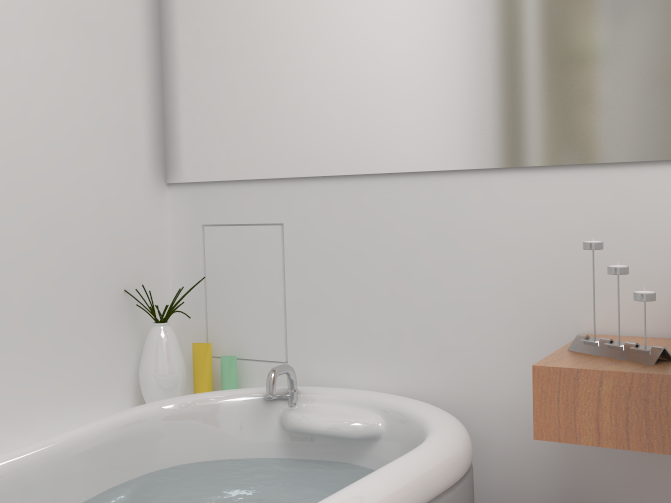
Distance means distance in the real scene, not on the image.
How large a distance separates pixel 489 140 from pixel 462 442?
63cm

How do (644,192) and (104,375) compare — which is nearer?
(644,192)

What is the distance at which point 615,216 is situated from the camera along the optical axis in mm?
1734

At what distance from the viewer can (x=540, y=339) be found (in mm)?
1820

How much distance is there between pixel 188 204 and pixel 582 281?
986 millimetres

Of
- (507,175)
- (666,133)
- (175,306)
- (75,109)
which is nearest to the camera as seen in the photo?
(666,133)

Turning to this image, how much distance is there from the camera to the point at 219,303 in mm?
2198

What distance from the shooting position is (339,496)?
49.8 inches

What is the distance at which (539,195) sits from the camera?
1.80m

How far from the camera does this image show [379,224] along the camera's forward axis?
1976mm

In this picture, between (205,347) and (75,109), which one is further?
(205,347)

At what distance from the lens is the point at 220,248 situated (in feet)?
7.17

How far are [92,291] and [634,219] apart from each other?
1176 millimetres

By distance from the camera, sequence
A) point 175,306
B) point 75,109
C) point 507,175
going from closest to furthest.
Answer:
point 507,175, point 75,109, point 175,306

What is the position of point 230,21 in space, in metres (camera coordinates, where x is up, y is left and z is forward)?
(0.55, 0.25, 2.12)

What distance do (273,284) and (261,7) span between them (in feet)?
2.15

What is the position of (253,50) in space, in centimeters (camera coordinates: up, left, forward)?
(48, 19, 209)

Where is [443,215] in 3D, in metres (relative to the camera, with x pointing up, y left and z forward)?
(0.08, -0.23, 1.90)

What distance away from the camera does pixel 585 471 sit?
5.89 feet

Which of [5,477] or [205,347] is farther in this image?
[205,347]

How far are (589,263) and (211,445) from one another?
88 centimetres

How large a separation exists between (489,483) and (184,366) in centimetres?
75

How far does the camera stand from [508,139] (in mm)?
1814
